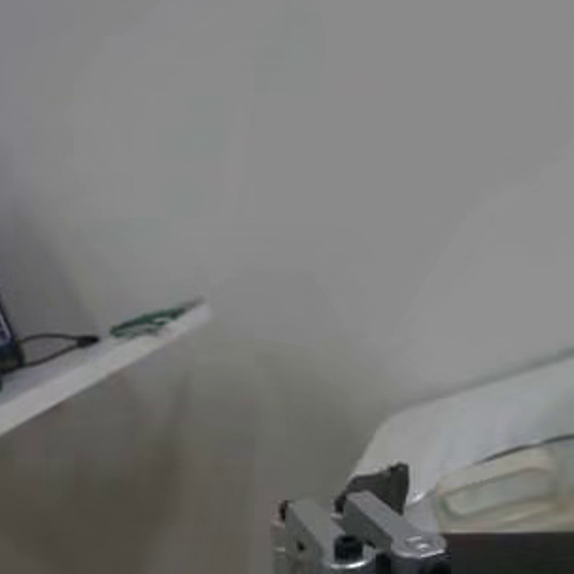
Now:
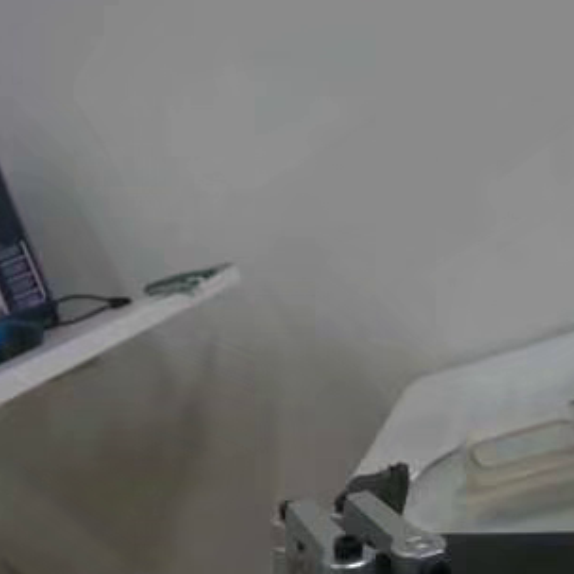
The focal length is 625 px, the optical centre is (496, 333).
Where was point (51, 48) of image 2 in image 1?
[17, 84]
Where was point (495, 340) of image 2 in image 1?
[473, 373]
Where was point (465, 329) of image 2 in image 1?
[442, 362]
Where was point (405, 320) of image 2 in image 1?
[381, 353]
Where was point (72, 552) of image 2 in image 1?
out of view
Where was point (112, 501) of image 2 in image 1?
[81, 543]
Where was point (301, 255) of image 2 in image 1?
[274, 290]
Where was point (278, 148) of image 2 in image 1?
[250, 183]
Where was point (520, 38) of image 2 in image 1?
[491, 73]
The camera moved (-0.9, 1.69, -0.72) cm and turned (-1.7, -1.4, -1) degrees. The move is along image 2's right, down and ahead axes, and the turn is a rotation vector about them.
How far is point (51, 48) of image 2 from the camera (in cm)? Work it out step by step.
Match in image 1: (17, 84)
Lens distortion: too large to triangulate
Depth ≈ 72.5 cm
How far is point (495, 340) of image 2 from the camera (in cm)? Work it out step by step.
Match in image 1: (473, 373)
Lens distortion: small
With the camera's turn undone = (473, 373) rotated by (1.7, 1.4, 1) degrees = (488, 354)
Disparity in y = 354 - 340 = 14 px
Pixels from centre = 354 - 333 = 21 px
Depth = (focal length · move down - pixels from centre · move ahead) / disparity = (625 · 1.69 - 21 · (-0.72)) / 14 = (1056.25 - (-15.12)) / 14 = 1071.37 / 14 = 76.5 cm
